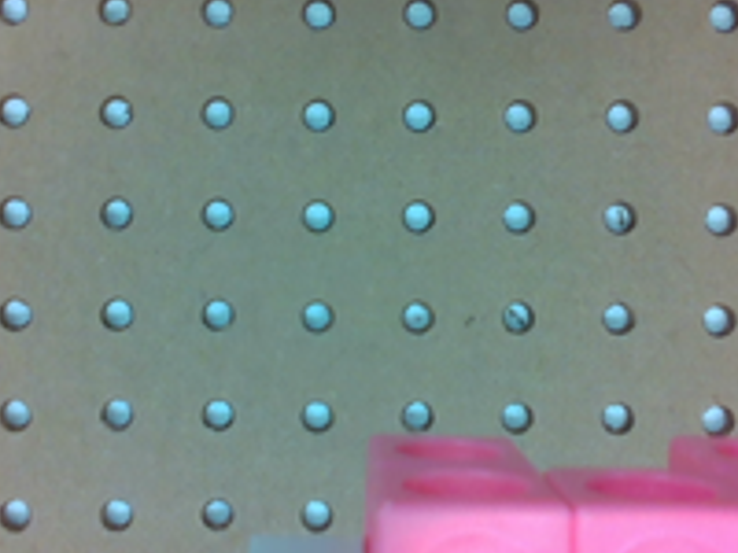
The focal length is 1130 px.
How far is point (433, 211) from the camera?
0.285 m

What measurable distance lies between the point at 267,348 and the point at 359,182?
4.8cm

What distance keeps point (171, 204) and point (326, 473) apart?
0.078 meters

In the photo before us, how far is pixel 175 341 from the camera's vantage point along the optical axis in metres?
0.284

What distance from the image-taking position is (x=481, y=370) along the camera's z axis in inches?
11.29

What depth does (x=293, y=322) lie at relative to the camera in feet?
0.934

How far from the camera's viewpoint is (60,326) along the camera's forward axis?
0.282 metres

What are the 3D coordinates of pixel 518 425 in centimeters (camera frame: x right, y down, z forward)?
(3.8, 3.8, 29.1)

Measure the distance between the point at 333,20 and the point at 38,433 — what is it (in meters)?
0.127

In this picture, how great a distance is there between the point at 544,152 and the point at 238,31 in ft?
0.270

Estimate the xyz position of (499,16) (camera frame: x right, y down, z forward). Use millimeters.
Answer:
(33, -65, 284)

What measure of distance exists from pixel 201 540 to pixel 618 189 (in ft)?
0.451

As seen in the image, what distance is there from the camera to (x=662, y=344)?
0.288 m

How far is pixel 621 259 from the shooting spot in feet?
0.942

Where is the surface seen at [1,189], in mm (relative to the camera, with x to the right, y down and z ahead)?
(-91, -22, 280)

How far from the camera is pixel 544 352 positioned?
0.287 m

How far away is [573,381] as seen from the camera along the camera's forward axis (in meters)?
0.288

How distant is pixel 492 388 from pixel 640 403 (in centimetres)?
3.8
